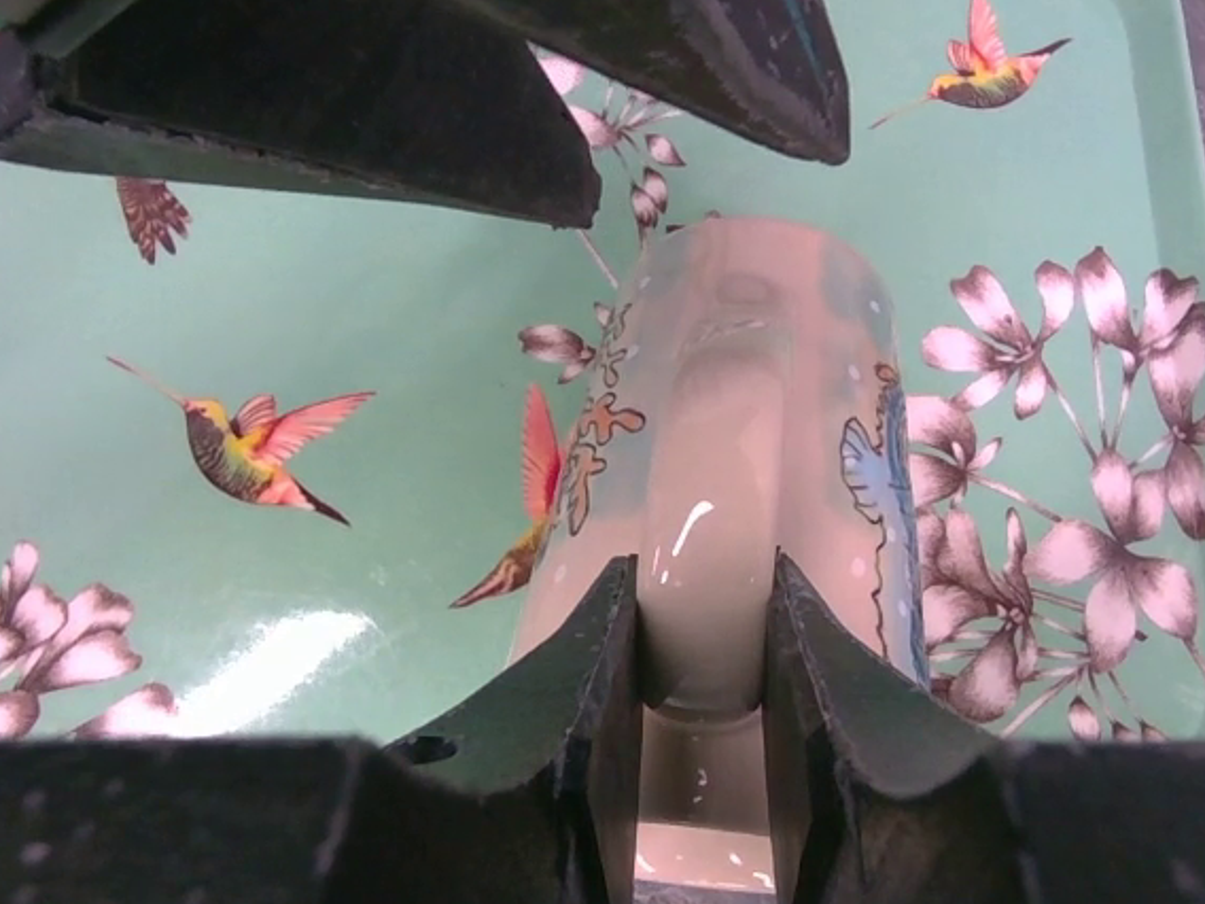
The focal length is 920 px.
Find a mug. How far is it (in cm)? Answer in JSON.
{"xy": [735, 448], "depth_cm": 13.0}
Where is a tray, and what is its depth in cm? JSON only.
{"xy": [141, 595], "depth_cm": 24.9}
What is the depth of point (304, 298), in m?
0.272
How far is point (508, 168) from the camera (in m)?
0.138
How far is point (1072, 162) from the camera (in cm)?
31.1
